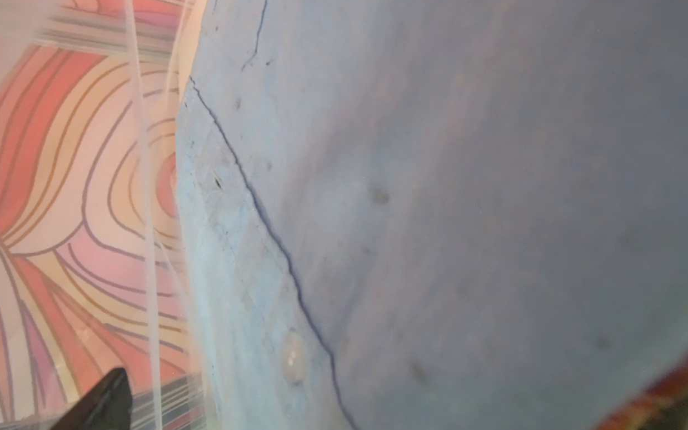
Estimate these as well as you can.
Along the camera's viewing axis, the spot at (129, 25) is 440 millimetres out.
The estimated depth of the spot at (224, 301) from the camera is 157 millimetres.
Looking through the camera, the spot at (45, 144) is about 395 millimetres away.
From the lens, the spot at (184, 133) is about 217 millimetres away.
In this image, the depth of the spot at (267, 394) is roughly 130 millimetres.
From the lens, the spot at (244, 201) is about 142 millimetres away.
